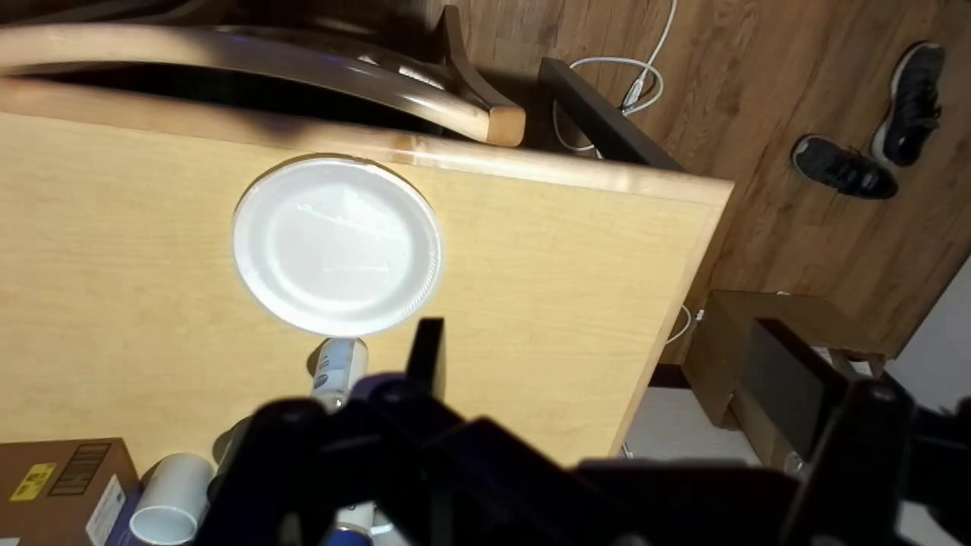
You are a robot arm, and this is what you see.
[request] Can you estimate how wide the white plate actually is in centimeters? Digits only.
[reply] 21.9
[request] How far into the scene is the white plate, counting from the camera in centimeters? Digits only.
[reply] 61.5
